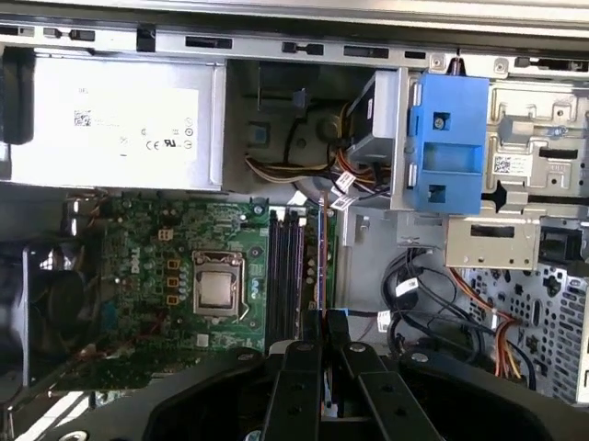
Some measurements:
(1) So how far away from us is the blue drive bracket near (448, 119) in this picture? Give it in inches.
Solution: 8.5in
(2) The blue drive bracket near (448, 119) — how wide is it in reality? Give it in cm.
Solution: 4.4cm
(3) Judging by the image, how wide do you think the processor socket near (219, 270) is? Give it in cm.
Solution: 4.9cm
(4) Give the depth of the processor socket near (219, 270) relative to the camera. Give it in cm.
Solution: 36.8cm
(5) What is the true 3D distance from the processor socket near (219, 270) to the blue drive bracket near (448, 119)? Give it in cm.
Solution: 25.1cm
